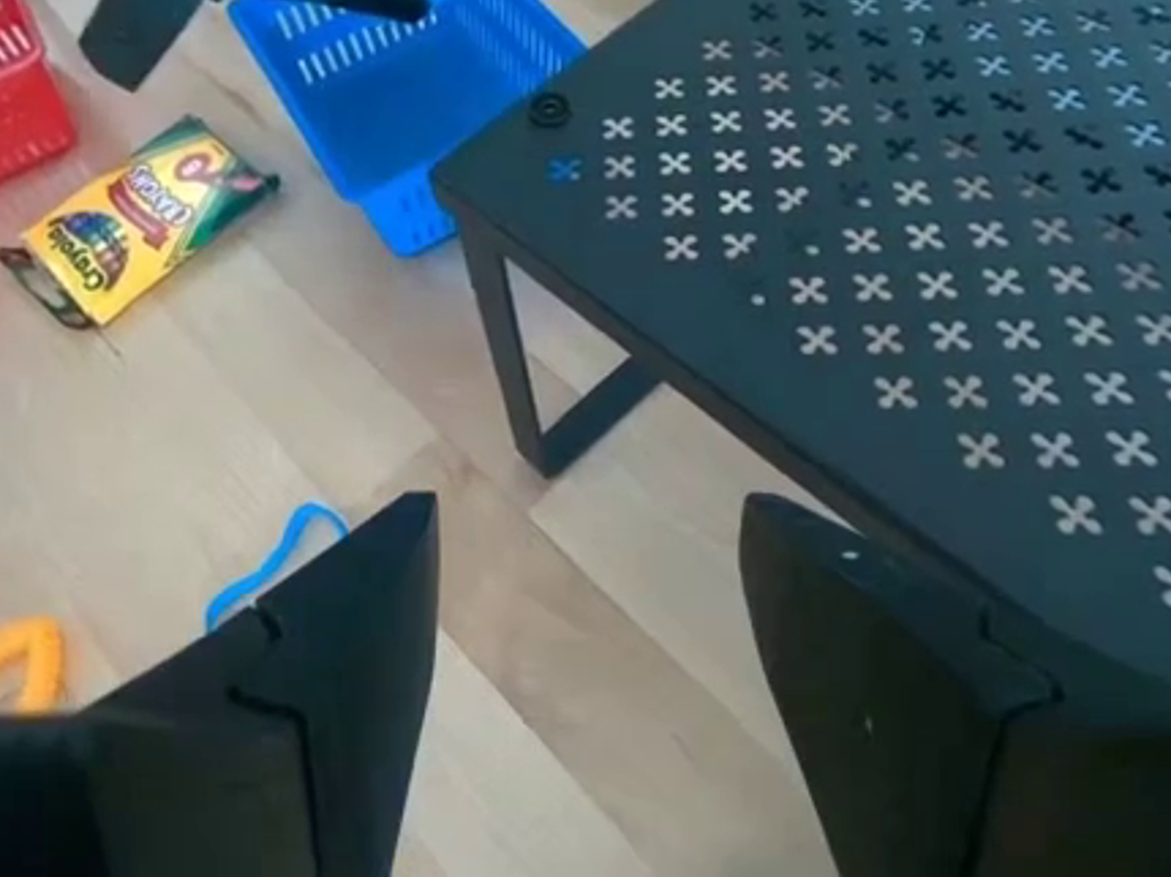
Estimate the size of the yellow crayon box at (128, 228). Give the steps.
Actual size ≈ 11.0 cm
Edges: (39, 296), (233, 150)
Size in pixels = √((233 - 39)² + (296 - 150)²) = 243 px
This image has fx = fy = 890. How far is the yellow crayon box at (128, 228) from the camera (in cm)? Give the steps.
Depth = focal length × actual size / size in pixels = 890 × 11.0 / 243 = 40.3 cm
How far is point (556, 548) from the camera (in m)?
0.304
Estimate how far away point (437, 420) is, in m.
0.338
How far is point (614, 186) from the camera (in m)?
0.182
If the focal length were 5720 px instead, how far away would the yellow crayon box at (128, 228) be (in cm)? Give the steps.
Depth = focal length × actual size / size in pixels = 5720 × 11.0 / 243 = 258.9 cm
